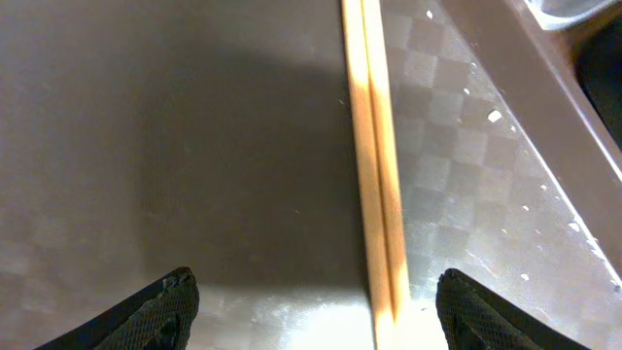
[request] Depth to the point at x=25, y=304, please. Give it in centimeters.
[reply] 11.8 centimeters
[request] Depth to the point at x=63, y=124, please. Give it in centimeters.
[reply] 11.7 centimeters
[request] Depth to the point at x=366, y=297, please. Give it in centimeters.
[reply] 11.9 centimeters
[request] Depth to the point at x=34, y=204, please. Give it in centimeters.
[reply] 11.8 centimeters
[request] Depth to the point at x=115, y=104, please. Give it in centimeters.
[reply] 11.7 centimeters
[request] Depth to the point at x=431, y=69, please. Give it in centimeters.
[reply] 11.8 centimeters
